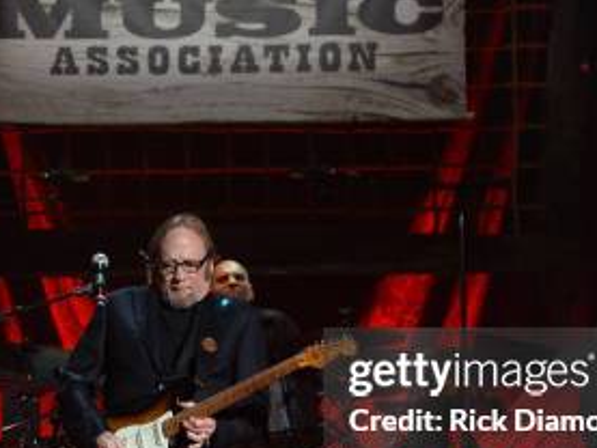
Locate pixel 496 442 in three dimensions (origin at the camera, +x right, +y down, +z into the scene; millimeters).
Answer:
(919, 1014, 20025)

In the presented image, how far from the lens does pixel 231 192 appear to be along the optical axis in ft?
71.0

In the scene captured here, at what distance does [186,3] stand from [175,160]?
1335 millimetres

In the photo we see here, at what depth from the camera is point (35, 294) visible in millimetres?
21698

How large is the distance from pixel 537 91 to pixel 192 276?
7.38 meters

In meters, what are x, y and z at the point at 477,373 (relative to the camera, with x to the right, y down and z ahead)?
(0.80, 0.67, 19.29)

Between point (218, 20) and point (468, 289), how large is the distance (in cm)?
195

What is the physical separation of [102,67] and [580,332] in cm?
258

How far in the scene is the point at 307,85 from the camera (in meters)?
20.3

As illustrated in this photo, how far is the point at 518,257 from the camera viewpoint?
66.7 feet

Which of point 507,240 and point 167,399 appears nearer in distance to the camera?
point 167,399

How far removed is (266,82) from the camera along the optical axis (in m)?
20.3

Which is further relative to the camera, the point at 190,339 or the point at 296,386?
the point at 296,386

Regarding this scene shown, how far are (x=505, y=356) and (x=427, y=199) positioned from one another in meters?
2.32

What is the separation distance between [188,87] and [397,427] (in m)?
1.98

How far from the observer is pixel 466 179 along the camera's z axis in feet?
70.2

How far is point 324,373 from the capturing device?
19862 millimetres

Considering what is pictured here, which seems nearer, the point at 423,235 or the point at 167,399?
the point at 167,399

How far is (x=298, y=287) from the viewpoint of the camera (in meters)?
21.5

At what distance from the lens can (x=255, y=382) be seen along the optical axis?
1426 centimetres

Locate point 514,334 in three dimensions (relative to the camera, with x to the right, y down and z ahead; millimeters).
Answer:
(973, 501, 19513)
